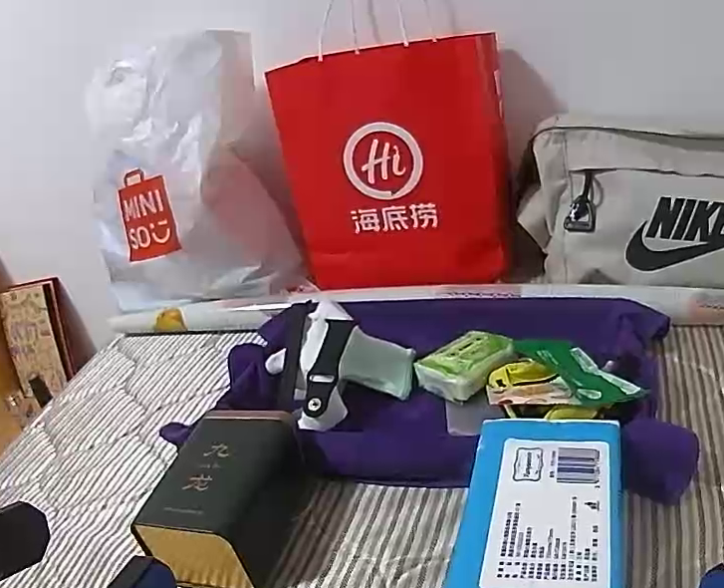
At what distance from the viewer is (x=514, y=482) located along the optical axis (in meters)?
0.33

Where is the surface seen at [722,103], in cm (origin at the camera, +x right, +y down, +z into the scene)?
(40.8, -24.0, 60.6)

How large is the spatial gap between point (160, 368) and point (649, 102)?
0.64 metres

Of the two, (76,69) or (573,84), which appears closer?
(573,84)

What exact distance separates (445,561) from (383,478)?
0.09m

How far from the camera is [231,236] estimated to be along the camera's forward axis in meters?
0.68

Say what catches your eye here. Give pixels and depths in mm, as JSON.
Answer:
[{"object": "blue tissue pack", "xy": [541, 535], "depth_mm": 286}]

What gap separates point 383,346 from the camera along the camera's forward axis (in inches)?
21.57

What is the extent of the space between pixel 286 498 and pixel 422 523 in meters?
0.10

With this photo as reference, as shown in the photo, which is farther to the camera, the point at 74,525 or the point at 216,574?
the point at 74,525

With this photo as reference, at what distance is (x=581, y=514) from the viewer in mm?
293

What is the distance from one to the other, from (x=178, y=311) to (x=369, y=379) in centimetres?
30.6

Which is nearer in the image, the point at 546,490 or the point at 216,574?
the point at 546,490

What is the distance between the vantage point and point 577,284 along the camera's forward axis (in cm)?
59.5

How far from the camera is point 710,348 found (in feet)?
1.63

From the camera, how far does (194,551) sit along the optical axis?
0.35 meters

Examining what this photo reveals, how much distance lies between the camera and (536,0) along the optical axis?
625mm

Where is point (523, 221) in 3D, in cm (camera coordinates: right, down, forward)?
(17.0, -8.0, 63.8)
